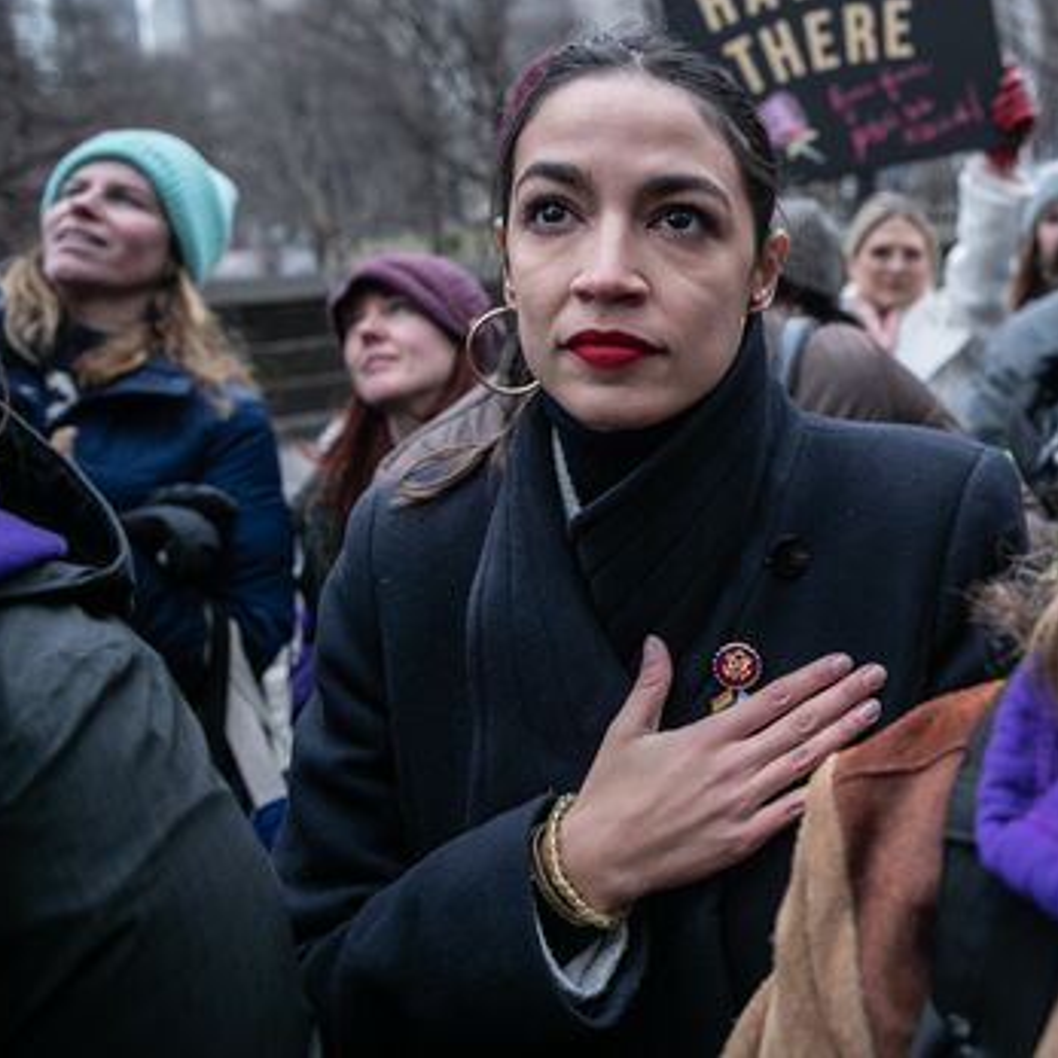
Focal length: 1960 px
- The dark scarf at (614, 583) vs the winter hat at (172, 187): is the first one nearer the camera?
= Yes.
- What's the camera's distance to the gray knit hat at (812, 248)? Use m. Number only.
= 2.40
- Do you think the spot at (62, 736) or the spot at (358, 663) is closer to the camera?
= spot at (62, 736)
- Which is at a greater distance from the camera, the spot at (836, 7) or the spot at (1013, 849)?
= spot at (836, 7)
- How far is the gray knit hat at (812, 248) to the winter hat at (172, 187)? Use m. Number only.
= 0.75
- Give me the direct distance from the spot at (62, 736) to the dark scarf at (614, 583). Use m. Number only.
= 0.41
